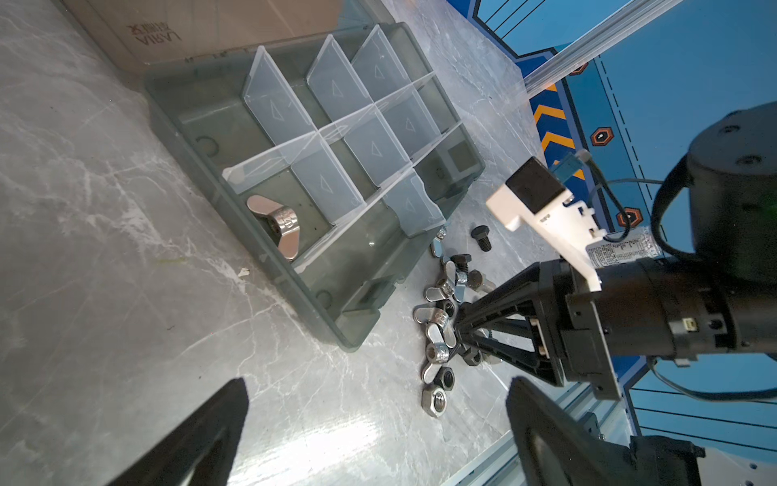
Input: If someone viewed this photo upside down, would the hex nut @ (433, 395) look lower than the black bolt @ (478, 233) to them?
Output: no
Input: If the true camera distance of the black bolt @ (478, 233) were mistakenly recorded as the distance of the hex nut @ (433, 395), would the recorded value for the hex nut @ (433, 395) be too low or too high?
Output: too high
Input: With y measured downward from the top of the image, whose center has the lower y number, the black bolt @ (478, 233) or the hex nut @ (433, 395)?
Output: the black bolt
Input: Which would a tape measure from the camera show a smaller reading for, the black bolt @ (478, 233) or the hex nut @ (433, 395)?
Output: the hex nut
